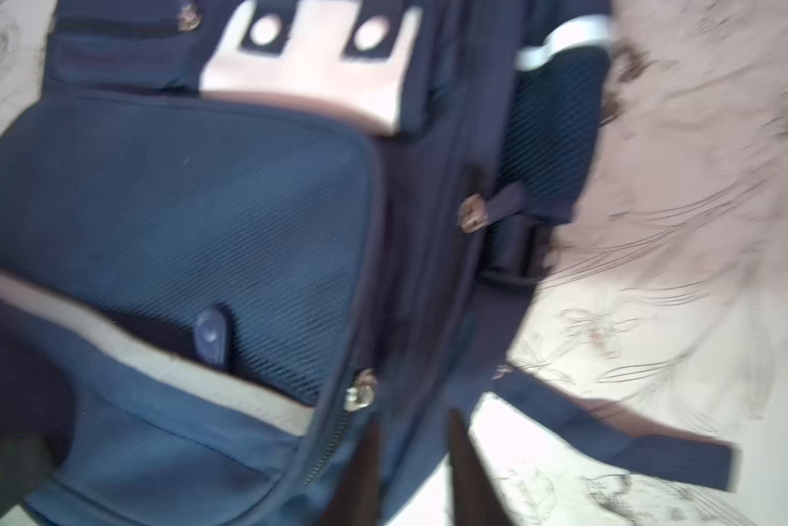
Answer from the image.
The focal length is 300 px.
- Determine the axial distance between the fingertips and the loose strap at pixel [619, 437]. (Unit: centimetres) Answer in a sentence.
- The loose strap at pixel [619, 437] lies ahead of the gripper tips, along the gripper axis, by 6.0 cm.
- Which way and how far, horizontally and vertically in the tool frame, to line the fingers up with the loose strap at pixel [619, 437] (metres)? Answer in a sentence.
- In the gripper frame, pointing the fingers straight at the loose strap at pixel [619, 437] calls for a shift of 0.127 m to the right and 0.088 m down.
